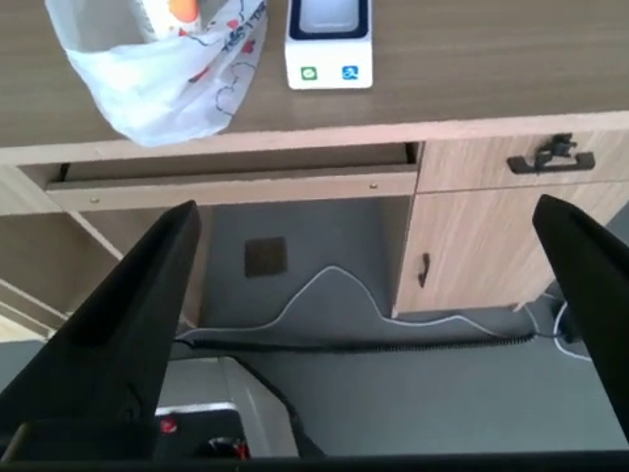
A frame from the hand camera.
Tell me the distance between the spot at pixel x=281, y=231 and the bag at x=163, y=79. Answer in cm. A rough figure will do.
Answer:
80cm
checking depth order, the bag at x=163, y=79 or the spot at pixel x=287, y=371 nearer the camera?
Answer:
The bag at x=163, y=79
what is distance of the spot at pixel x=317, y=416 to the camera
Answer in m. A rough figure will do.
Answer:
0.99m
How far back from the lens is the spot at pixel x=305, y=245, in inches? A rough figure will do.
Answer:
47in
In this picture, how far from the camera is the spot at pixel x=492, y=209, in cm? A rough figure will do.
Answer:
62cm
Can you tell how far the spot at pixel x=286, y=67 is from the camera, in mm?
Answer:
518mm
